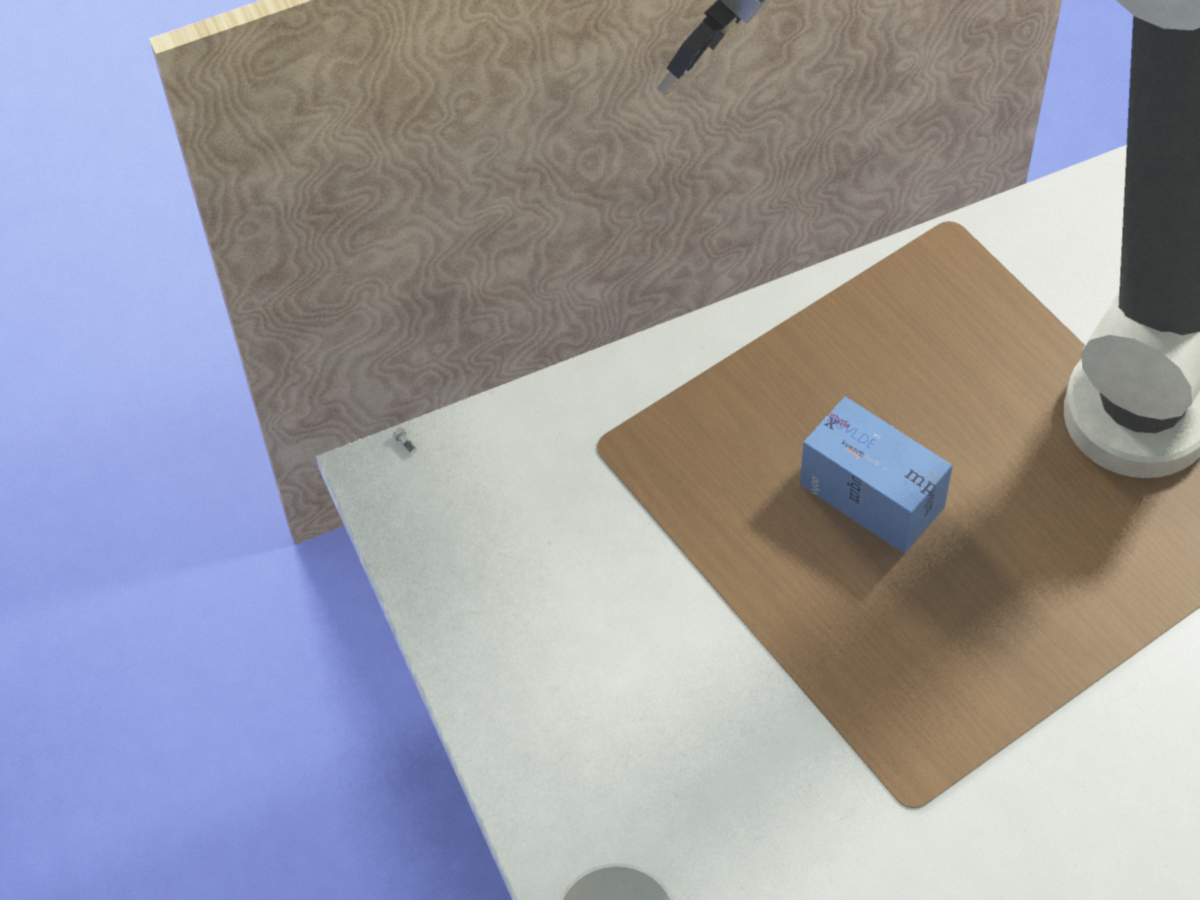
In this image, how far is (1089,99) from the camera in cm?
320.5

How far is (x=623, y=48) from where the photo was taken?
238.3cm

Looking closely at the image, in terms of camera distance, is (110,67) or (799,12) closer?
(799,12)

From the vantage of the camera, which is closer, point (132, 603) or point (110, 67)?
point (132, 603)

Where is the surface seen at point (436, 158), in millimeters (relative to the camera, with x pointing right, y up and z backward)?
(-167, 297, -2397)

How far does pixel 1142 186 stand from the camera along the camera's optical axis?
1903mm

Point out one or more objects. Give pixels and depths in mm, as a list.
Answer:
- bolt [404,440]: 2215 mm

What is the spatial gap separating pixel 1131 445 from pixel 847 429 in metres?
0.265

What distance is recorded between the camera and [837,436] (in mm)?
2123

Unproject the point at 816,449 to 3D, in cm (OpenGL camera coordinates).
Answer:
(19.5, 0.0, -211.7)

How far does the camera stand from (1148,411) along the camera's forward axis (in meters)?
2.097

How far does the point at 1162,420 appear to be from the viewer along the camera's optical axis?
2.145 meters

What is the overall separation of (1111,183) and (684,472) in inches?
21.58

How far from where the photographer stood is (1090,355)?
2.081 metres

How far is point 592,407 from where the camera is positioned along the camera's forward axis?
7.349 ft

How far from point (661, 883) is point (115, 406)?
1296 millimetres

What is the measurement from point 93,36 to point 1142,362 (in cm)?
181.3

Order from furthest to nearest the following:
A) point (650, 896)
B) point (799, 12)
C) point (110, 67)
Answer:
point (110, 67) > point (799, 12) > point (650, 896)
